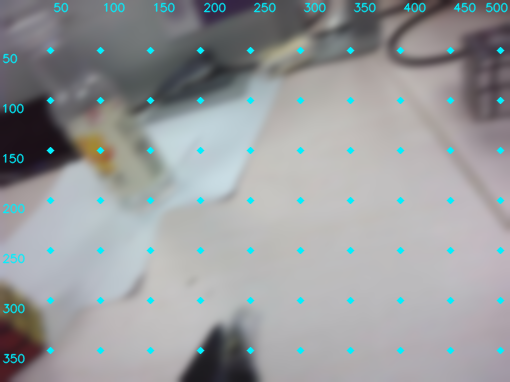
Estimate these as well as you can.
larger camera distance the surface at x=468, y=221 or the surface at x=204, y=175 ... surface at x=204, y=175
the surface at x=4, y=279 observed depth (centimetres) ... 39.4
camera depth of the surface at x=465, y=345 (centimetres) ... 19.1
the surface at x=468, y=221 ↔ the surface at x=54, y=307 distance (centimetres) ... 34.8
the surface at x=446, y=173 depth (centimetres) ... 28.7
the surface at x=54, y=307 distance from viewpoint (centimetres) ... 33.0
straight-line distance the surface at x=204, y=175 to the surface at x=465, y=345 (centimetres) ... 29.6
